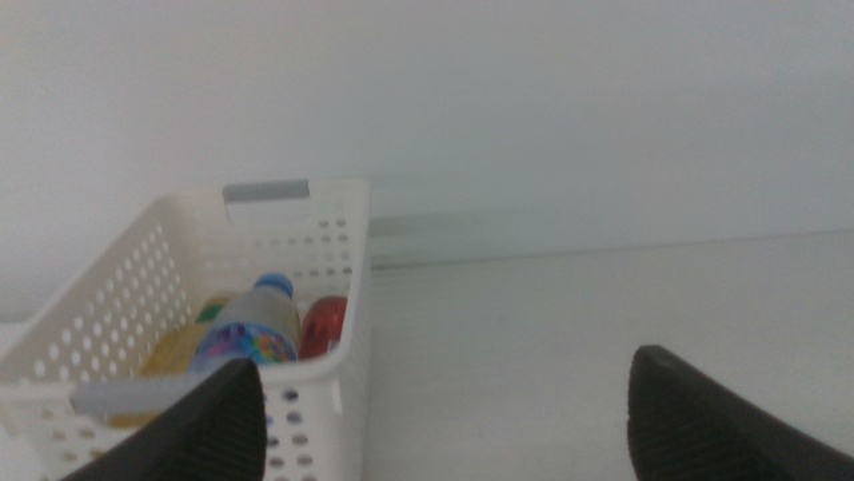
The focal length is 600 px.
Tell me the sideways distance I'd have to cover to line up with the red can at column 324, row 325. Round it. 8 centimetres to the left
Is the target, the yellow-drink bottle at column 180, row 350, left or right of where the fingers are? Left
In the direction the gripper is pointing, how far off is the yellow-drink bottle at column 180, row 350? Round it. About 32 centimetres
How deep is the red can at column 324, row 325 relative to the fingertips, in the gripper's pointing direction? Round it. About 32 centimetres
